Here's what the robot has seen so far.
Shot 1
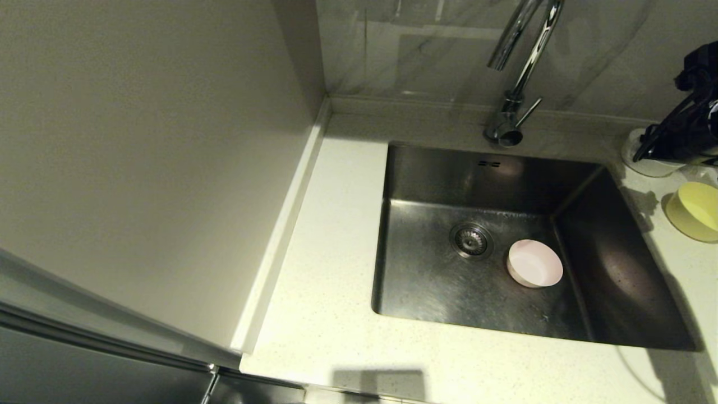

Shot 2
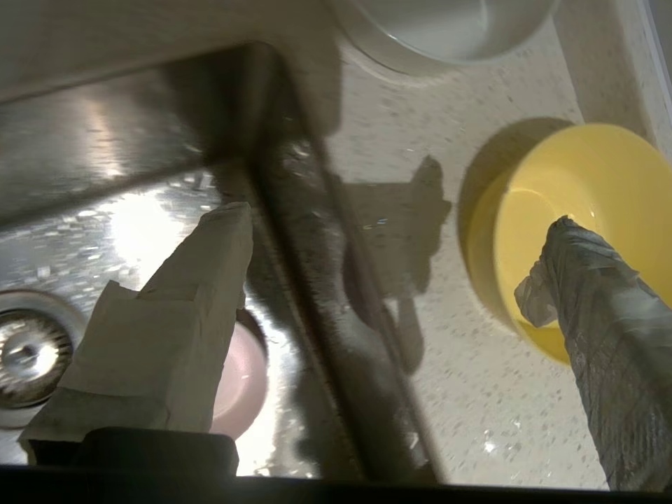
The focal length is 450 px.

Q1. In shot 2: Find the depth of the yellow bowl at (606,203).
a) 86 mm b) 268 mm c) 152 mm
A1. b

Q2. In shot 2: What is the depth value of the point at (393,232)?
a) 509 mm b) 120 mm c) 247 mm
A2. c

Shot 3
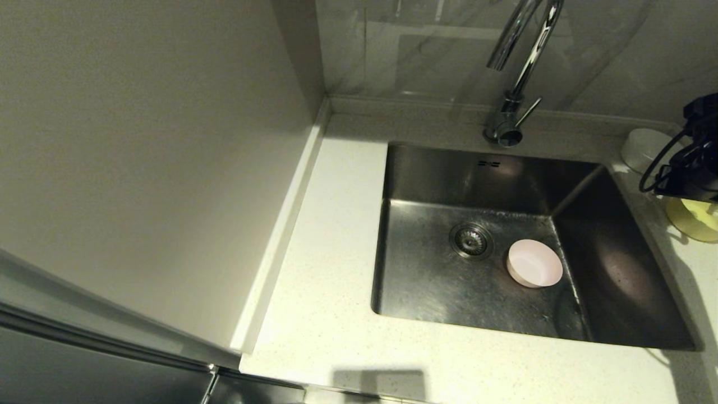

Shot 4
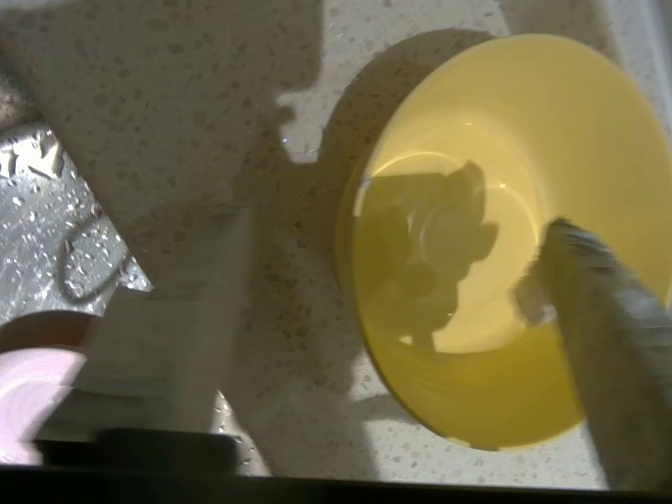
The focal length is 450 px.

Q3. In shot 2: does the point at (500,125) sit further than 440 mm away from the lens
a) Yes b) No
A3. b

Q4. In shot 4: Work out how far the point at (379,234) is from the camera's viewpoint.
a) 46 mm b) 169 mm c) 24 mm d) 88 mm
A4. b

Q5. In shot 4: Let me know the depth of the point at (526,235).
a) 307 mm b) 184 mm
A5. b

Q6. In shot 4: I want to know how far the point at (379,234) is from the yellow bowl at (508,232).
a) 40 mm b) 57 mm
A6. b

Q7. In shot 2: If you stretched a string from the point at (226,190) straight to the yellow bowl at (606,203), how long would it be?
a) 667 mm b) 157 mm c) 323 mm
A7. c

